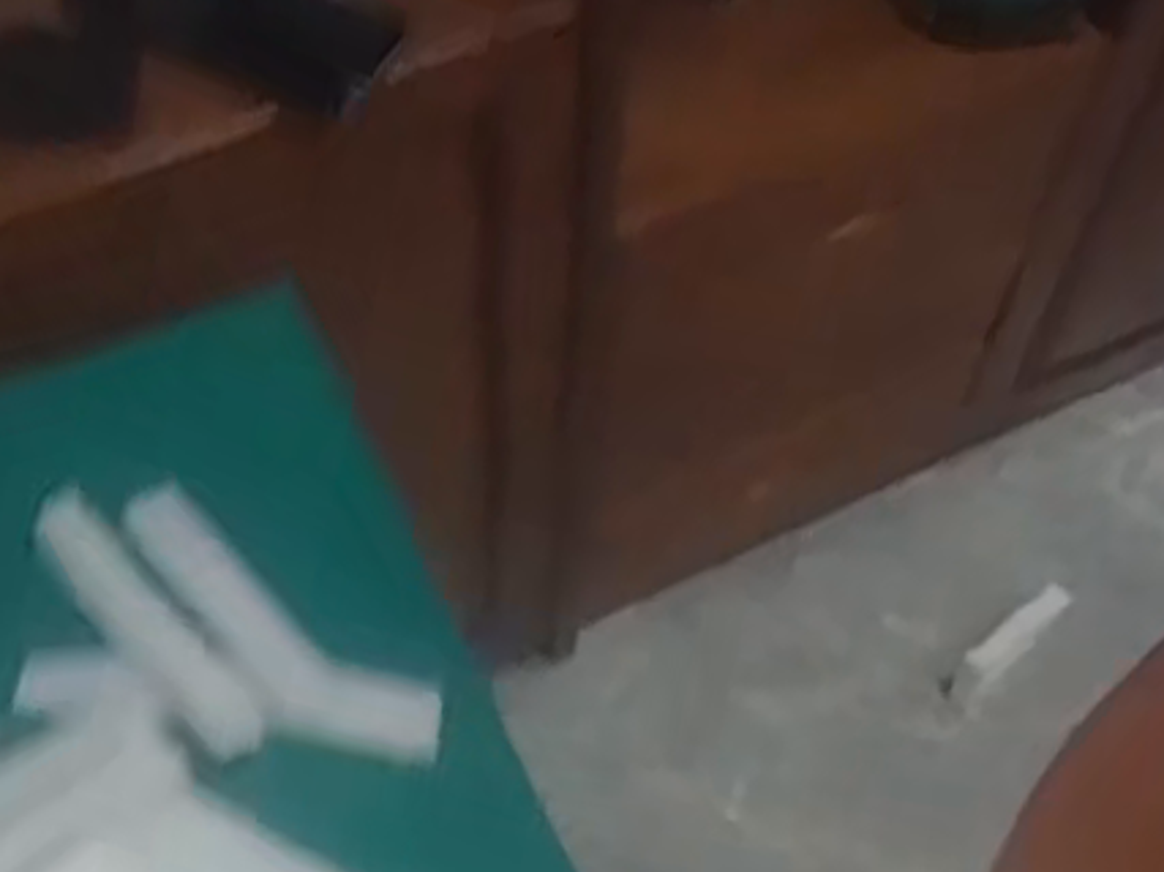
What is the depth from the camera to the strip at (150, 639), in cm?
73.9
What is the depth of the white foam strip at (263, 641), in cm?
75.1
